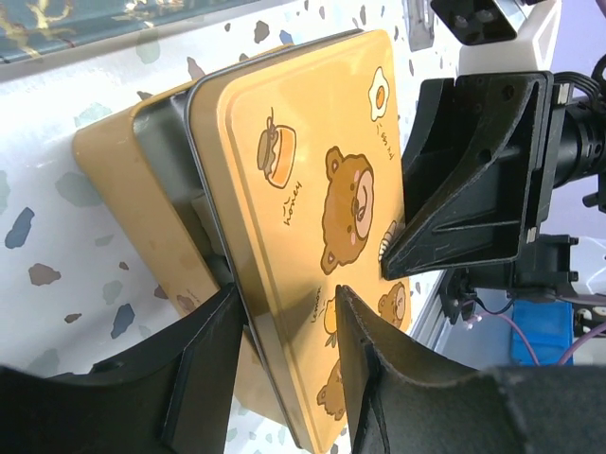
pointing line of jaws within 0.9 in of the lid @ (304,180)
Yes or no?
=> No.
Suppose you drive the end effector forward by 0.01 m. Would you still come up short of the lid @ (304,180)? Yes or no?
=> Yes.
